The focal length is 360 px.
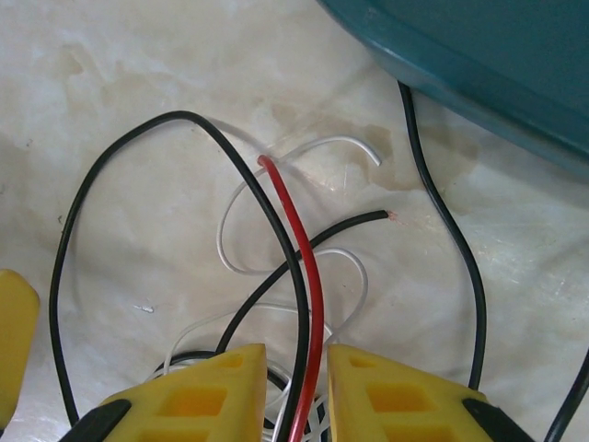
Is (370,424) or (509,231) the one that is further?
(509,231)

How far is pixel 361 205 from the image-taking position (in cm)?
13.5

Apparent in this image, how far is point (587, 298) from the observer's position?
4.84 inches

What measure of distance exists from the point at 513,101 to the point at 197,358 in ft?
0.479

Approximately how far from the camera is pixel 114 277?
161 mm

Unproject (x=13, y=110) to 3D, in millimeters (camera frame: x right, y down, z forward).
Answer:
(-127, -52, 162)

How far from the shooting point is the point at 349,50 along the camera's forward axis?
0.424 feet

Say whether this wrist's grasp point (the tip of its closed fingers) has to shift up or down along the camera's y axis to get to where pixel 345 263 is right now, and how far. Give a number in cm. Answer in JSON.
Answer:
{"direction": "up", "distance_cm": 2.0}

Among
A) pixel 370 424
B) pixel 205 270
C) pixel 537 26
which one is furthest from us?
pixel 205 270

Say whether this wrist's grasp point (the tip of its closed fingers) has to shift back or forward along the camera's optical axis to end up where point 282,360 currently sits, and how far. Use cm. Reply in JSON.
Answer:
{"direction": "forward", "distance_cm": 5.5}

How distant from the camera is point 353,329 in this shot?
141 mm

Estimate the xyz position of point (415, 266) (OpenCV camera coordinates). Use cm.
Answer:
(4.5, 1.5, 13.4)

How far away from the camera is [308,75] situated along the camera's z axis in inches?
5.25

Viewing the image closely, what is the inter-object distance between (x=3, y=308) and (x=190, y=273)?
0.213ft

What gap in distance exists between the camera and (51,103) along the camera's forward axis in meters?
0.157

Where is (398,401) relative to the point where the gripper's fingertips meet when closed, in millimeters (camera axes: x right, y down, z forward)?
(20, 0, -21)

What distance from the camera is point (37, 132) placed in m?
0.160

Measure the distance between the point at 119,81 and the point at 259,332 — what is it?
0.120 metres

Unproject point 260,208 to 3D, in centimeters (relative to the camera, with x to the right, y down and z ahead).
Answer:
(-1.3, -0.6, 14.3)

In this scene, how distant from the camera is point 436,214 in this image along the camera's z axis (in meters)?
0.130

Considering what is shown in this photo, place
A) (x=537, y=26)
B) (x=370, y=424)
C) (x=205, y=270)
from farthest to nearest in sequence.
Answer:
(x=205, y=270) > (x=537, y=26) > (x=370, y=424)

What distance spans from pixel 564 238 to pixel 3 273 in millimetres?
178

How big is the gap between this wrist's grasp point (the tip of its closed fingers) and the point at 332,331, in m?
0.052

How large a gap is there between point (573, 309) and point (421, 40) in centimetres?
11.4

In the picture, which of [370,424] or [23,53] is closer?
[370,424]

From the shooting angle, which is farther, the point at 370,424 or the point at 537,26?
the point at 537,26

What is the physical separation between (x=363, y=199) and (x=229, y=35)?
0.081m
